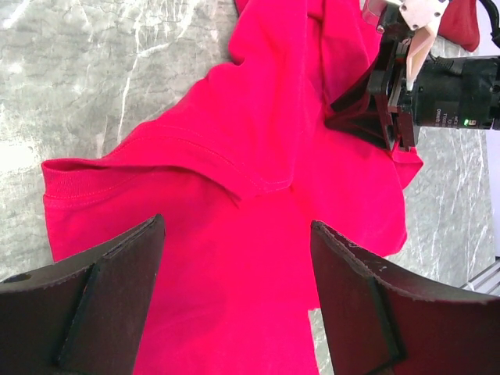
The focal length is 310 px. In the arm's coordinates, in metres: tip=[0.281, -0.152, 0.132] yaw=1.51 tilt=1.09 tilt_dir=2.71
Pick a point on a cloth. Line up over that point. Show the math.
Cloth: pixel (238, 166)
Where the gripper would land: (158, 221)
Error right in the image ≈ 0.056 m
Error up in the image ≈ 0.047 m
Image right, in the arm's axes = (cos(yaw), sin(yaw)) = (cos(1.51), sin(1.51)) = (0.061, 0.998)
Image up, in the arm's axes = (-sin(yaw), cos(yaw)) = (-0.998, 0.061)
Move = error right * image right + error up * image up = 0.056 * (0.061, 0.998) + 0.047 * (-0.998, 0.061) = (-0.043, 0.059) m
Target = tip + move = (0.281, -0.152) + (-0.043, 0.059) = (0.238, -0.093) m
Distance to move = sqrt((-0.043)^2 + 0.059^2) = 0.073 m
Lined up already (within 0.02 m)? 0.073 >= 0.02, so no
